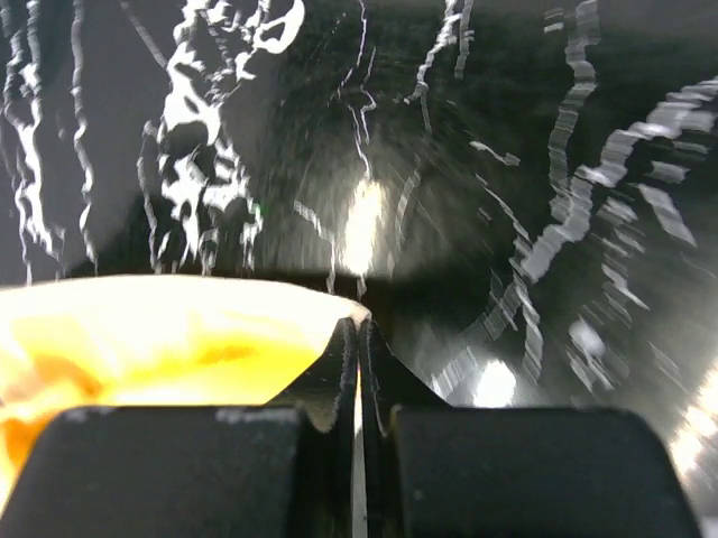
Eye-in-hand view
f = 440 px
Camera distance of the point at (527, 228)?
14.1 centimetres
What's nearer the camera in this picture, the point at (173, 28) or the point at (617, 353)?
the point at (617, 353)
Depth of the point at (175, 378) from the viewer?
20.8 centimetres
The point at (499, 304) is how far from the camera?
15.0 centimetres
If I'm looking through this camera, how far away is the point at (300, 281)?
17.7 centimetres
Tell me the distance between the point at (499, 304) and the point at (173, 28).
16.1 centimetres
